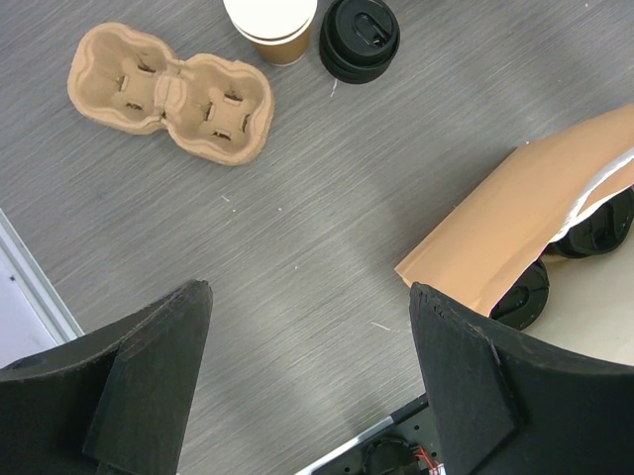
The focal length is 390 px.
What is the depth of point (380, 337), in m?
0.475
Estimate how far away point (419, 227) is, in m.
0.467
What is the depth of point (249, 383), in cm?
48.1
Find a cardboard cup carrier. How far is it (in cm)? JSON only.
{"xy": [131, 84], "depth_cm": 44.6}
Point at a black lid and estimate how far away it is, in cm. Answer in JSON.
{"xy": [360, 39], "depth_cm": 41.4}
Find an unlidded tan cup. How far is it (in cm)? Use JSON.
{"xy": [275, 25], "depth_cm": 35.9}
